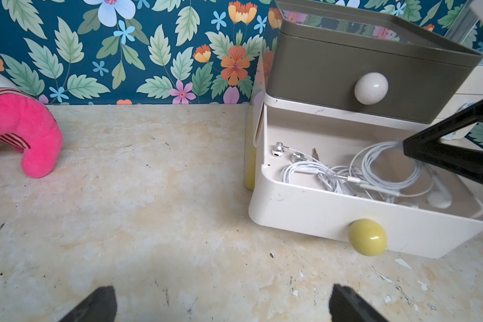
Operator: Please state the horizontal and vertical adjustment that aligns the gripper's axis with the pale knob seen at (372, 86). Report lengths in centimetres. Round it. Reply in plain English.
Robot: Move the gripper 14 cm right and 5 cm up.
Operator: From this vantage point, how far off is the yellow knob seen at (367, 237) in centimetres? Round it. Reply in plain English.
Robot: Its depth is about 19 cm.
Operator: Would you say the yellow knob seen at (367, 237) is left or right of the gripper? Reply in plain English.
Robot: right
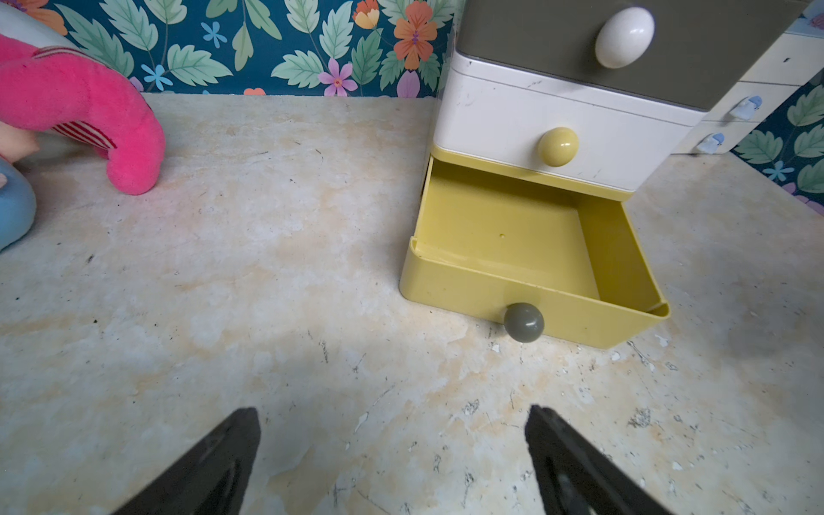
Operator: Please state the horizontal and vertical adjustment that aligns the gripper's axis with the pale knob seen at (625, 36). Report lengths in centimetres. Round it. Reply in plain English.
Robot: Move the gripper 14 cm right and 12 cm up.
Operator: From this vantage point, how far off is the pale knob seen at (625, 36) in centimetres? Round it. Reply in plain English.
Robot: Its depth is about 17 cm.
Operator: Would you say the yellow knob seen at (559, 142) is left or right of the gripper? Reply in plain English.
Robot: right
